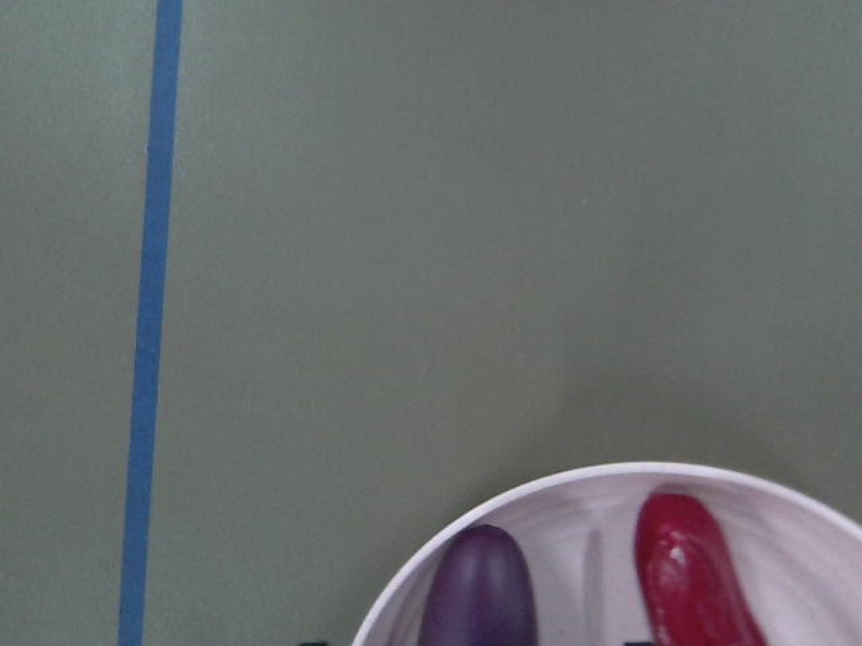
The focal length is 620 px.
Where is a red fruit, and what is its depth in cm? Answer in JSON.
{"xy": [690, 584], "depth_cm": 18.4}
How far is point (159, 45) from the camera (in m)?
0.237
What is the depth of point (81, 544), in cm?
24.5
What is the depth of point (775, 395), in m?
0.207
